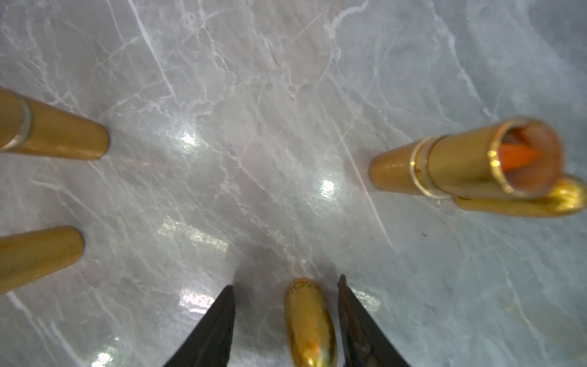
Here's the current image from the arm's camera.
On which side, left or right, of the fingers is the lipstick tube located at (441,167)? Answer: right
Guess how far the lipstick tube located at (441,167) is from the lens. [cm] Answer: 5.8
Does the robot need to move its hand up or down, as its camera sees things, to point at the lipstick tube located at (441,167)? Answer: up
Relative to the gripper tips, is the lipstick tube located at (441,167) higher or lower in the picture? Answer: higher
